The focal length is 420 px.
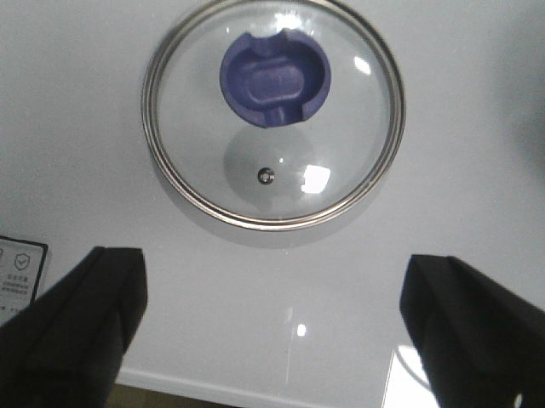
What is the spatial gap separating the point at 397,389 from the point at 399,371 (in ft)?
0.04

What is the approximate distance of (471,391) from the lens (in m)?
0.08

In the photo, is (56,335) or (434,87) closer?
(56,335)

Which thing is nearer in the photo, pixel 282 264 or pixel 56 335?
pixel 56 335

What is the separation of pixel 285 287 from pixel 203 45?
0.561 feet

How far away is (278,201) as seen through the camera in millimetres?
273

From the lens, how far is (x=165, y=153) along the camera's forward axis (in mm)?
273

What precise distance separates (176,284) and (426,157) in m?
0.18

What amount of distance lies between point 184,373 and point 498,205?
0.23m

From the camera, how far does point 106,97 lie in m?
0.28

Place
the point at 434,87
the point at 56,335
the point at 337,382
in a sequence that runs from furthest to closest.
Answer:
the point at 434,87 > the point at 337,382 > the point at 56,335

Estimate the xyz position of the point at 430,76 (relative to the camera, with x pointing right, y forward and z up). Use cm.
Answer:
(10.5, 28.3, 7.4)

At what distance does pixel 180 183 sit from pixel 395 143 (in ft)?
0.46

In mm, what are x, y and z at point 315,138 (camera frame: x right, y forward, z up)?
(28, 278, 32)

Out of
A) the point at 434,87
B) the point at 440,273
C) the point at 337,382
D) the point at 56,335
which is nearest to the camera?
the point at 56,335

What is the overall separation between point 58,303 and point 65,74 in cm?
24.3

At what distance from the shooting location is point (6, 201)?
277mm

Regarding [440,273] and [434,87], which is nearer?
[440,273]

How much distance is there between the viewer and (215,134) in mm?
280

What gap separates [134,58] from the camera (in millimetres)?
287

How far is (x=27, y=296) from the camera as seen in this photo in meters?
0.26

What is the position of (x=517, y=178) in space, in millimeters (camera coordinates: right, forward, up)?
(159, 275, 6)

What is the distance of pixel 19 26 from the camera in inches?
11.46
